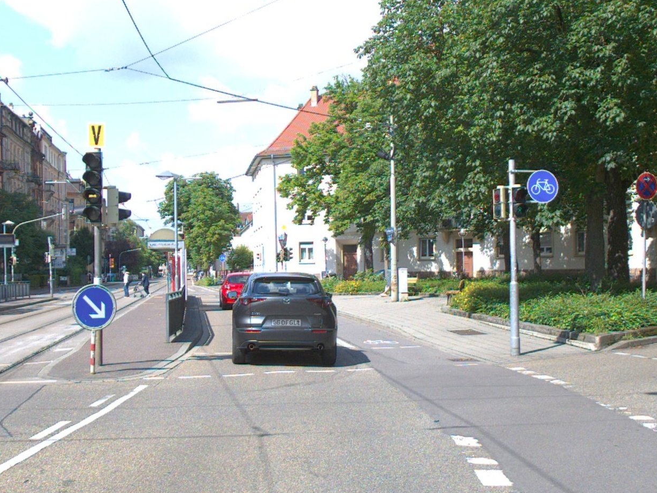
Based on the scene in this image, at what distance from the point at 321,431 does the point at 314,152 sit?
5309 centimetres

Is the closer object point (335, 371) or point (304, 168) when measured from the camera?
point (335, 371)

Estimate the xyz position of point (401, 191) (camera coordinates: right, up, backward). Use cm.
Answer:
(349, 252, -4177)

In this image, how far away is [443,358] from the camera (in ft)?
52.5

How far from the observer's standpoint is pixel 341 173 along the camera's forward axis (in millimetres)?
58591

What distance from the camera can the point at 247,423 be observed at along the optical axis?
8.72 meters

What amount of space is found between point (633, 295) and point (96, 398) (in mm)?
13831

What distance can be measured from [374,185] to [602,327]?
26135 mm

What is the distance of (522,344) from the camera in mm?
17896

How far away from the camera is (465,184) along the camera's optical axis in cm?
2184

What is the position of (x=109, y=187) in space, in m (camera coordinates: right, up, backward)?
(-3.50, 0.90, -13.65)

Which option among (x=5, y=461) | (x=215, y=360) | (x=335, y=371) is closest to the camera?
(x=5, y=461)

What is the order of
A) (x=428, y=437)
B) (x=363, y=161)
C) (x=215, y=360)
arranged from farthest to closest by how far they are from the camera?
(x=363, y=161)
(x=215, y=360)
(x=428, y=437)

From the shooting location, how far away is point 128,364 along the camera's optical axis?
1390cm

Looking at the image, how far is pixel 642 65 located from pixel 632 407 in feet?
47.4

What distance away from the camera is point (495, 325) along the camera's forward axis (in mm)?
22187

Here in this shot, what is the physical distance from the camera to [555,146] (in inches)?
862

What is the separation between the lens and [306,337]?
1365 centimetres

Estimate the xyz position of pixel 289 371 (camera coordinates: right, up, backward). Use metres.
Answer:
(-0.61, -1.85, -13.37)

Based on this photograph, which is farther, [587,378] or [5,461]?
[587,378]

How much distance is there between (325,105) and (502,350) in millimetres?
57898

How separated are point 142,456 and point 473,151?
15.9 m

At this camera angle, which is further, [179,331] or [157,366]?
[179,331]
